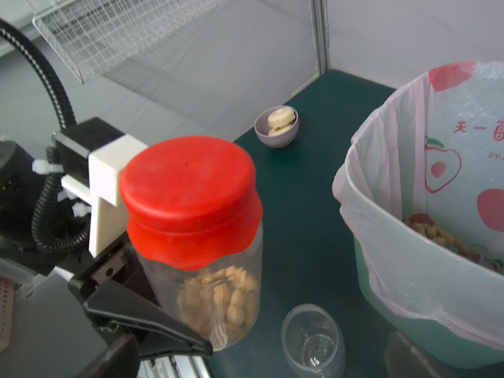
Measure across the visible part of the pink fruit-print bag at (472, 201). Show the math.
True size ≈ 25.2 cm
Opposite edges: (472, 62), (472, 340)
Size in pixels = 340 - 62 = 278 px
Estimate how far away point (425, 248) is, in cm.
17.4
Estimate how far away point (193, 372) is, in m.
0.41
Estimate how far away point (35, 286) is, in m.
0.62
